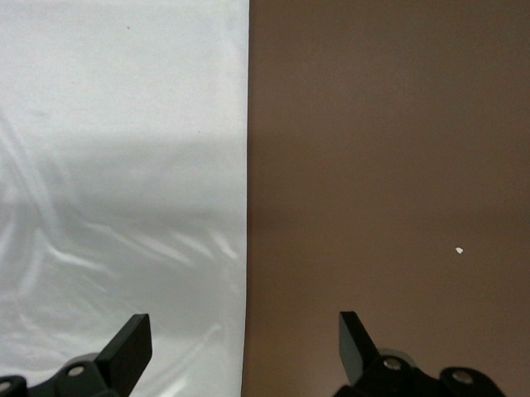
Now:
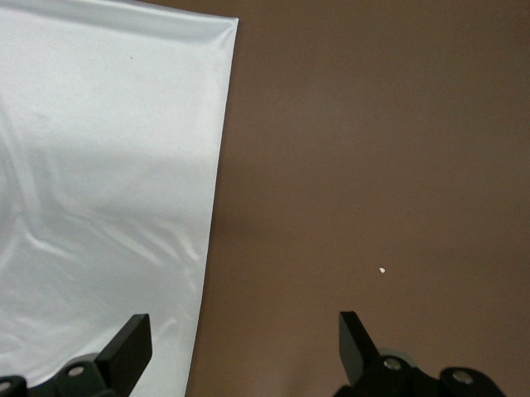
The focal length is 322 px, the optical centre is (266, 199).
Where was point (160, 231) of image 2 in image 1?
[190, 229]
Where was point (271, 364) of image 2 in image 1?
[332, 365]
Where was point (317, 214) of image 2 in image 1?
[373, 191]
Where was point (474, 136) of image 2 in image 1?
out of view
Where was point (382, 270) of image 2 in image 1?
[459, 250]
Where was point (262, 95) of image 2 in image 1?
[292, 51]
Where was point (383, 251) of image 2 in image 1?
[459, 227]
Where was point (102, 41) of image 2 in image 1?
[92, 13]
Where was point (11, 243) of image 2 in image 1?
[35, 258]
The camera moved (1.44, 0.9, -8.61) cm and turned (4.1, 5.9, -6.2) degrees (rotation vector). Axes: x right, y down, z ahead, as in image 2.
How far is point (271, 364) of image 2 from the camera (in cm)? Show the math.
Match in image 1: (332, 365)
Lens distortion: small
Without the rotation = (332, 365) rotated by (-4.1, -5.9, 6.2) degrees = (280, 398)
Disparity in y = 398 - 364 = 34 px
Pixels from centre = 398 - 199 = 199 px
Depth = (focal length * move down - pixels from centre * move ahead) / disparity = (322 * 0.9 - 199 * (-8.61)) / 34 = (289.8 - (-1713.39)) / 34 = 2003.19 / 34 = 58.9 cm
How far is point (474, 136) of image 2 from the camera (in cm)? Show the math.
Match in image 1: out of view, so can't triangulate
Estimated depth: about 51.4 cm
